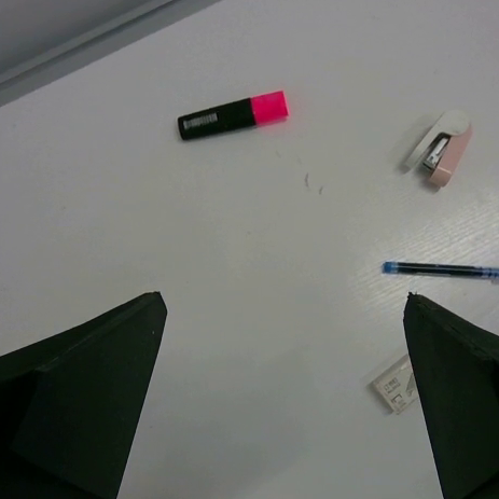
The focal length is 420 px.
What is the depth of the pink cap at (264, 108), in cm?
38.4
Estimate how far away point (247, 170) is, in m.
0.400
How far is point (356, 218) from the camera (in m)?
0.389
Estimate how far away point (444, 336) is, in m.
0.109
